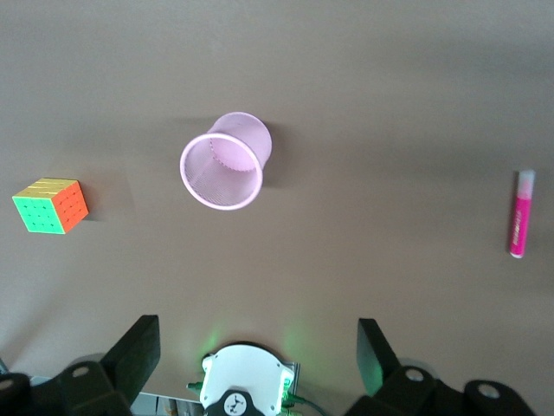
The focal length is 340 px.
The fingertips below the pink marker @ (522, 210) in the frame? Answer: Yes.
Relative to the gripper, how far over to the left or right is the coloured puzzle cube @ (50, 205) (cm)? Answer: Left by 30.8 cm.
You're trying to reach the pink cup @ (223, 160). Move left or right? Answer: Left.
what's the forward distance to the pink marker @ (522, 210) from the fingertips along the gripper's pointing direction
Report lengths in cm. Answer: About 27.2 cm.
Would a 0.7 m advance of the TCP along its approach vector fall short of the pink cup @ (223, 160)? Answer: No.
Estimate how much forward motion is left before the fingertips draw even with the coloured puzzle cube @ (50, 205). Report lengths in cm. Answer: About 30.2 cm.
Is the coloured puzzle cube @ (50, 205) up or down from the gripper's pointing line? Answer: Up.
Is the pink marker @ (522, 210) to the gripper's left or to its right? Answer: Right.
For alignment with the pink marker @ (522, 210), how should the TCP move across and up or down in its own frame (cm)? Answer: Right by 32.5 cm, then up by 4.1 cm.
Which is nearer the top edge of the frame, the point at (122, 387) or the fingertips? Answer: The fingertips.
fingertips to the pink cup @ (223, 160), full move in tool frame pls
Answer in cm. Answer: Left by 6.5 cm, then up by 10.5 cm, then forward by 29.9 cm.
